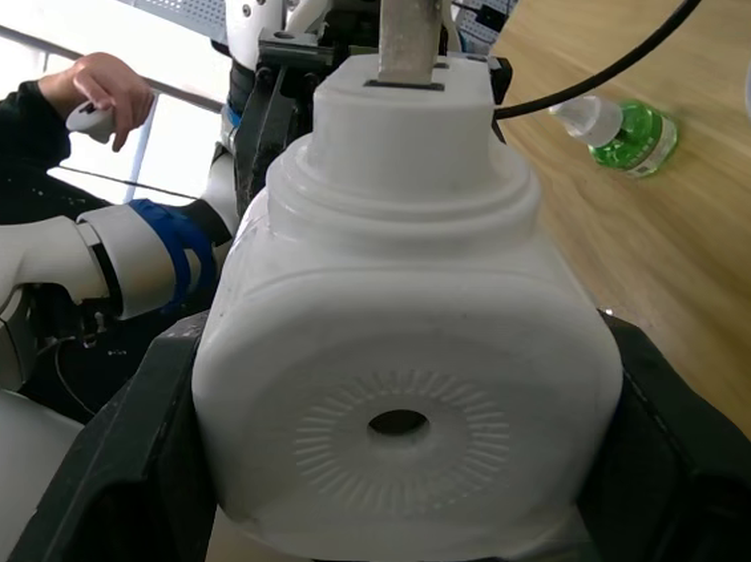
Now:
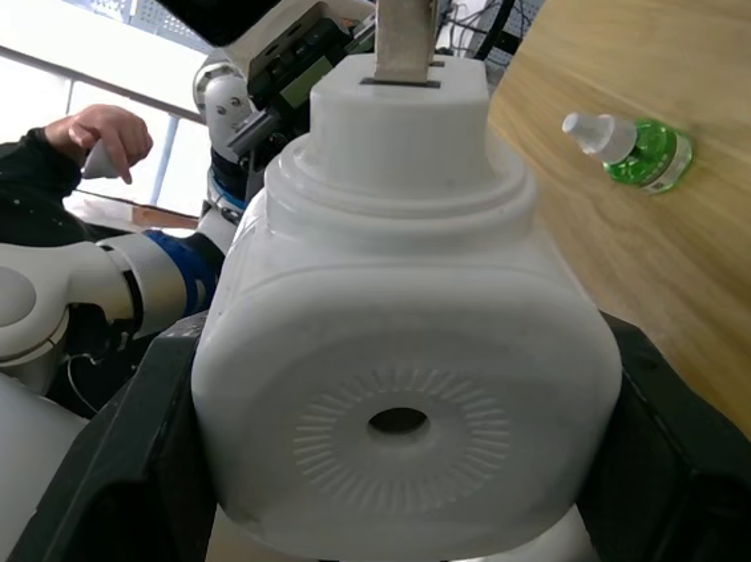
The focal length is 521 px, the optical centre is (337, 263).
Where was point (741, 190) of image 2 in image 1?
[724, 175]
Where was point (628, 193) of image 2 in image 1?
[612, 176]
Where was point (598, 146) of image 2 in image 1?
[584, 129]
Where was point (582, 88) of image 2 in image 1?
[568, 68]
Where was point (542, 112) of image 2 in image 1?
[528, 91]
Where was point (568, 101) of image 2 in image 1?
[553, 81]
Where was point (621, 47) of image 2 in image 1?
[608, 26]
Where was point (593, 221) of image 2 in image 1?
[576, 203]
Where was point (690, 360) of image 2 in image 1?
[669, 345]
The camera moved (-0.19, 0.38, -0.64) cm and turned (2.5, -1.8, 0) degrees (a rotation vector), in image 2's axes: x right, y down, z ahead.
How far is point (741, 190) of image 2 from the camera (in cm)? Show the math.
Same point in image 1: (724, 175)
Lens distortion: too large to triangulate
Estimated depth ≈ 29.9 cm
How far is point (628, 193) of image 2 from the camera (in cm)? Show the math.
Same point in image 1: (612, 176)
Lens distortion: small
With the camera's turn undone = (612, 176) rotated by (-2.5, 1.8, 0) degrees = (631, 198)
Parallax in y = 198 − 193 = 5 px, too small to triangulate
Estimated depth ≈ 38.1 cm
